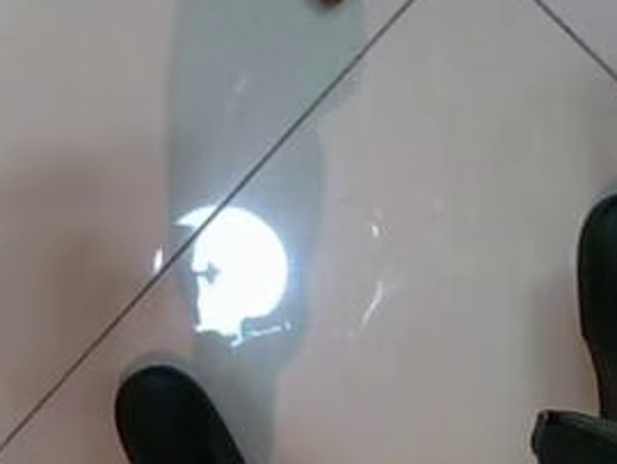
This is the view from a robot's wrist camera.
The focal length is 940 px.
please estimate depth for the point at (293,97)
62.8 centimeters
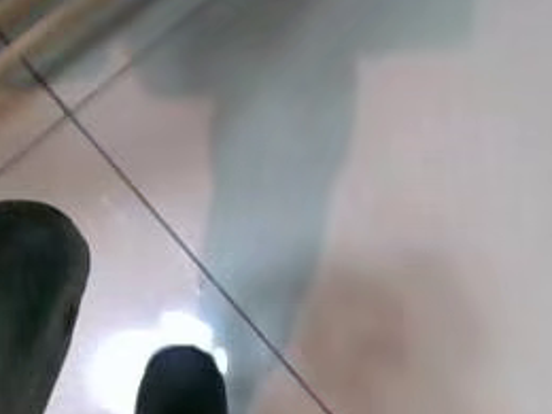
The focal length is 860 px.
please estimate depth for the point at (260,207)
65.0 centimeters
